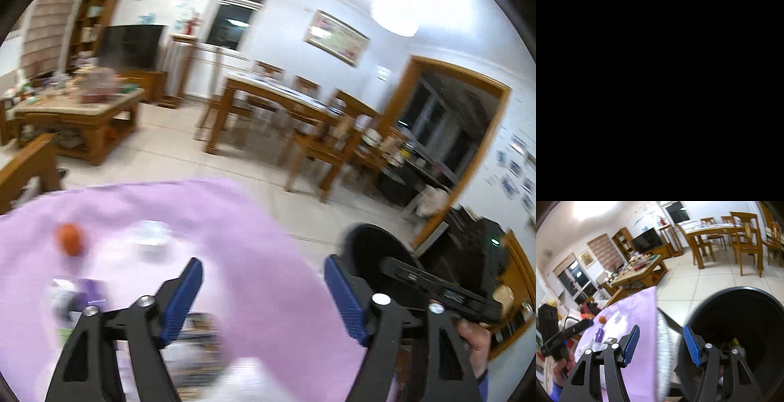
1. Camera distance of the tiled floor @ (714, 284)?
A: 87 inches B: 50 inches C: 29 inches
B
2. Compared with the wooden coffee table @ (638, 272), is the purple bottle @ (599, 334) farther from the camera?
A: No B: Yes
A
3. Does the black trash bin @ (742, 297) appear closer to the camera than the surface at (682, 300) in this picture?
A: Yes B: No
A
4. From this vantage point, how far off is the surface at (612, 371) in inches?
2 inches
5. which of the surface at (647, 246) and the surface at (642, 340) does the camera see from farther away
A: the surface at (642, 340) B: the surface at (647, 246)
B
